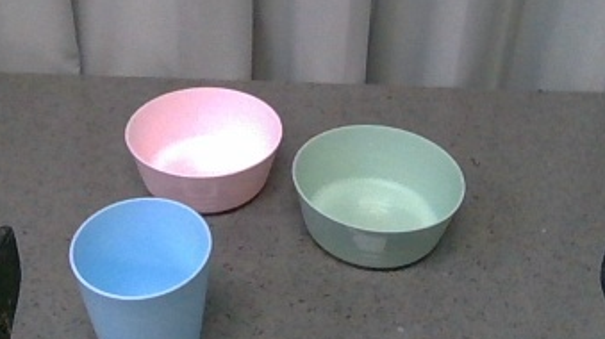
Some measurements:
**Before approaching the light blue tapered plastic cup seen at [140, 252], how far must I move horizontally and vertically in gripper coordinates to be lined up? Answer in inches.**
2.7 in left; 9.1 in down

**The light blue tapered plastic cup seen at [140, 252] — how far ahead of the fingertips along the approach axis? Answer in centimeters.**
24.5 cm

